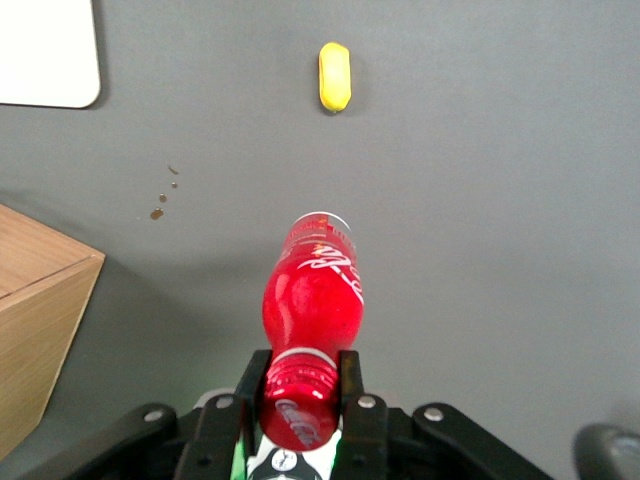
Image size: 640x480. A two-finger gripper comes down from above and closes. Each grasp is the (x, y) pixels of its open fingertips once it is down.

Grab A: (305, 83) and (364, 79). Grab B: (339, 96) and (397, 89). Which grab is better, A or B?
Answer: A

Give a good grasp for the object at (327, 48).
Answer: [[313, 79], [356, 80]]

